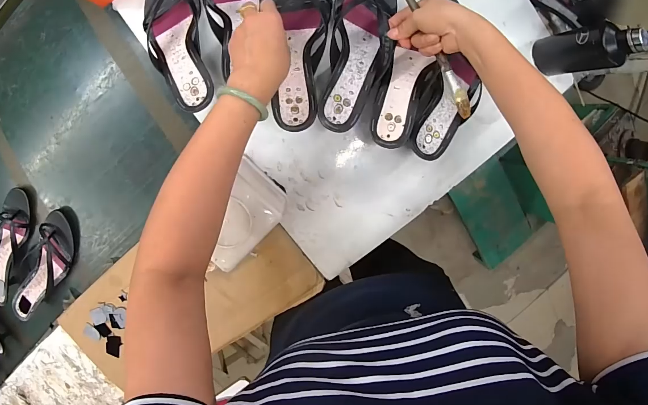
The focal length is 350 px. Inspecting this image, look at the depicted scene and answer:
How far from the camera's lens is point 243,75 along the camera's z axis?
33.4cm

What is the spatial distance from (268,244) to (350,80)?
0.893ft

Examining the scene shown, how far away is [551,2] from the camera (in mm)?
475

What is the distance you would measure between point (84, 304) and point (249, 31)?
56.7 cm

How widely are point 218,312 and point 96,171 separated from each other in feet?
1.087

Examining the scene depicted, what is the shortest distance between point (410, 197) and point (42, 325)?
2.653ft

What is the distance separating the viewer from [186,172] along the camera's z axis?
0.296m

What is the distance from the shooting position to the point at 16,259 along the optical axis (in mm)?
489

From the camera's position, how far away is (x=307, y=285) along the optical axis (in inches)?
22.10

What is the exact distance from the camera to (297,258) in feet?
1.796

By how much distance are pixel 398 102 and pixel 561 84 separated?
0.383m

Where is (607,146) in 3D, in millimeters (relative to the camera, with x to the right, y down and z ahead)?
(884, -177, 808)

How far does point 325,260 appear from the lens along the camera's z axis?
545 mm

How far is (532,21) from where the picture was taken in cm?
48.9

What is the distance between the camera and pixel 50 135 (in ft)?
1.636

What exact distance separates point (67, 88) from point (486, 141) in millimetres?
746

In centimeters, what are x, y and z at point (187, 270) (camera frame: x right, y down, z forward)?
(-12.3, 6.2, 29.5)

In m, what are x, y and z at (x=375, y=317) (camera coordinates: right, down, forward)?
(0.063, 0.137, 0.399)
